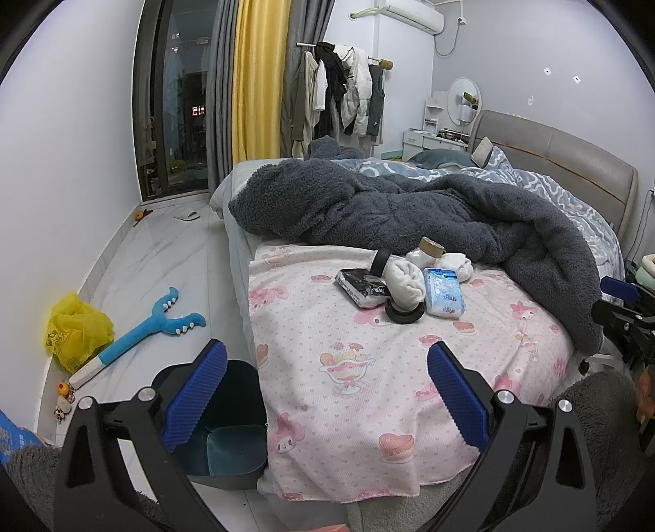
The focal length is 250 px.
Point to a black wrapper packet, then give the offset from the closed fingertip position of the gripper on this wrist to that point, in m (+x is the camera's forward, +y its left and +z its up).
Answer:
(362, 286), offset (0.202, -0.050, 0.014)

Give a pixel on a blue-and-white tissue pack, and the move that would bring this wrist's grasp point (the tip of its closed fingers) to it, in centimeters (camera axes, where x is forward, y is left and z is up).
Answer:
[443, 297], offset (17.9, -15.9, 0.0)

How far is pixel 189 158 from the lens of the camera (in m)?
2.037

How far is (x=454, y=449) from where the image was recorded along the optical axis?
0.554 ft

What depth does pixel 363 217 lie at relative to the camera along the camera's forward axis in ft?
1.484

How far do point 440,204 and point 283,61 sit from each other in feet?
6.299

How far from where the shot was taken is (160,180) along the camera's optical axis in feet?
6.218

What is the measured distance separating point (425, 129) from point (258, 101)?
70.83 inches

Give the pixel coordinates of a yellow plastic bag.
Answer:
[75, 332]

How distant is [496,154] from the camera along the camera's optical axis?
1.341 meters

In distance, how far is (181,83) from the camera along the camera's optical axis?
5.189ft

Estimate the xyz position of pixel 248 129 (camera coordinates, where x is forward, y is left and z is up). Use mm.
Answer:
(1708, 607, 1122)

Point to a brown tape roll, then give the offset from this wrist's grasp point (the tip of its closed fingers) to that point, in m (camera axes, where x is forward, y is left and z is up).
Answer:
(430, 246), offset (0.271, -0.179, 0.077)

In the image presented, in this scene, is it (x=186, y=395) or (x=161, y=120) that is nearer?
(x=186, y=395)

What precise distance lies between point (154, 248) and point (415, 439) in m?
1.618

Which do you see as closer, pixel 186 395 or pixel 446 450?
pixel 186 395

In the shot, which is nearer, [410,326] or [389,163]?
[410,326]

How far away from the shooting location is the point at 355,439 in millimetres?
184

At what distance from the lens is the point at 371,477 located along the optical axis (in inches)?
6.57

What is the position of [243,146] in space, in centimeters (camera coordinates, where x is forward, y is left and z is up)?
(177.7, 65.5, 100.3)

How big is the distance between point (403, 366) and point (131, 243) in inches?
70.97

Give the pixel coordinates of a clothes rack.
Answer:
(344, 90)

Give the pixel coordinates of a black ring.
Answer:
(405, 314)
